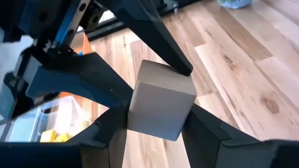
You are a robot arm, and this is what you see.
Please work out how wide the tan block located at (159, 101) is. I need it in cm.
approximately 3.0 centimetres
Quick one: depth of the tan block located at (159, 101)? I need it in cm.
approximately 8.9 centimetres
